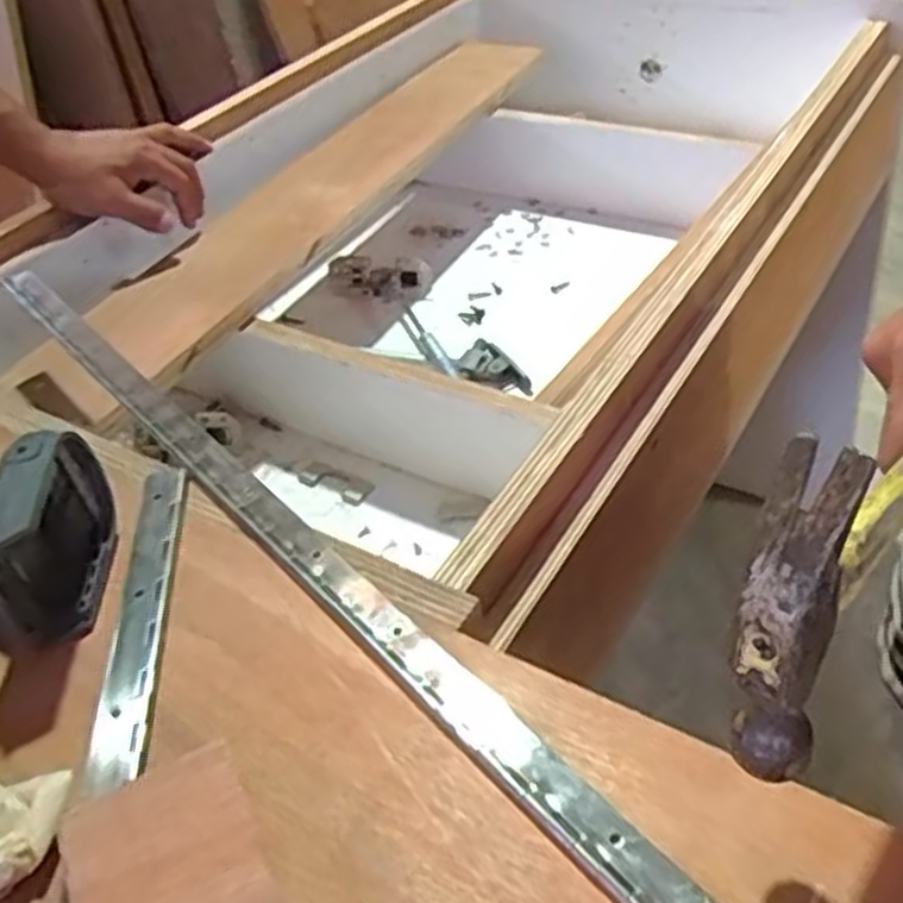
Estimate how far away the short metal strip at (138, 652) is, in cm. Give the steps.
Edge pixels: (178, 469), (104, 795)
Physical size ~ 15.5 cm
Size in pixels = sqrt((178 - 104)**2 + (795 - 469)**2) = 334 px
Focal length ~ 910 px
Depth = focal length * physical size / size in pixels = 910 * 15.5 / 334 = 42.2 cm
